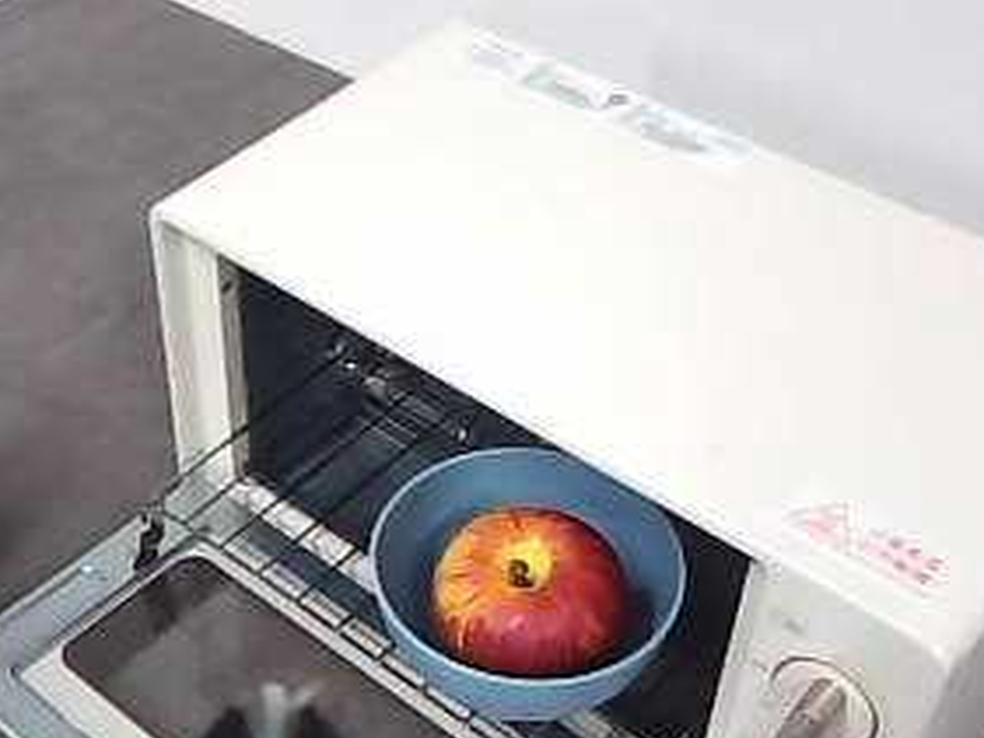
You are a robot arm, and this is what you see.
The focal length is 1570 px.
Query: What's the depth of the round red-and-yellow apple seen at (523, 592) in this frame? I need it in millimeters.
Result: Close to 580 mm.
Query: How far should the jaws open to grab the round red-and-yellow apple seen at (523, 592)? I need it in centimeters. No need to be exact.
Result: About 7 cm across.
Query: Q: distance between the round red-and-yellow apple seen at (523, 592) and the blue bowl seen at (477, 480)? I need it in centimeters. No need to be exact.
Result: ~7 cm
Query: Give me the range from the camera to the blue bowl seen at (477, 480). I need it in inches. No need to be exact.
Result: About 25 in from the camera.
